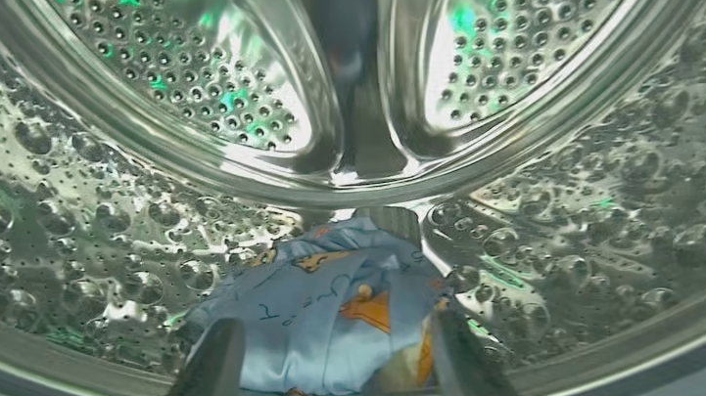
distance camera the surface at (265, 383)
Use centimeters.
The surface at (265, 383) sits about 20.8 cm away.
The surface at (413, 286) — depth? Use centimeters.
The surface at (413, 286) sits about 22.6 cm away.
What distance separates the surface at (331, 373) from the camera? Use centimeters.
It's roughly 20.8 cm from the lens.
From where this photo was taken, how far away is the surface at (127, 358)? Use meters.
0.210 m from the camera.
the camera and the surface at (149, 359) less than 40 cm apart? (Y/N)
Y.
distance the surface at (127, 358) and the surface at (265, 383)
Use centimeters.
~6.5 cm
